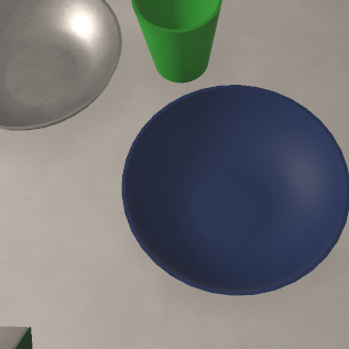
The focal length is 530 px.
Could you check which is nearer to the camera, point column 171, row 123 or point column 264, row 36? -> Point column 171, row 123.
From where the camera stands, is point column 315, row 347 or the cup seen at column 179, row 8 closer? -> Point column 315, row 347.
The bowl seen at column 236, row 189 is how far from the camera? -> 0.475 meters.
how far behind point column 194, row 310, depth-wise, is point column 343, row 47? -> 0.099 meters.
